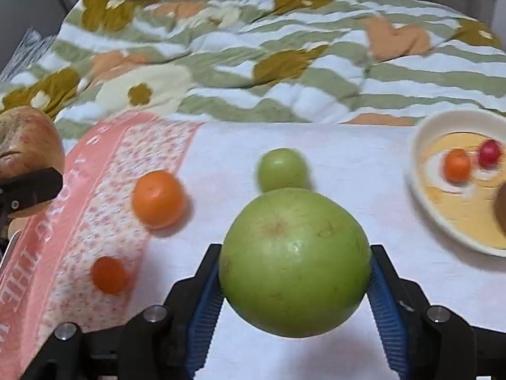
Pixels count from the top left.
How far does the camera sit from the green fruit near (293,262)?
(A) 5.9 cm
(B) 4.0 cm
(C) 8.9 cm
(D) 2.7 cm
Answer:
C
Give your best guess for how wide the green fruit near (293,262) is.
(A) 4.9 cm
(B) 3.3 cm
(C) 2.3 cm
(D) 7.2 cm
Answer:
A
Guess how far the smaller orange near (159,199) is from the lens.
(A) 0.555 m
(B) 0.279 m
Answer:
B
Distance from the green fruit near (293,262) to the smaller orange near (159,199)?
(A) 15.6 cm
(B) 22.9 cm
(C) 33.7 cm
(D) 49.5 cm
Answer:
B
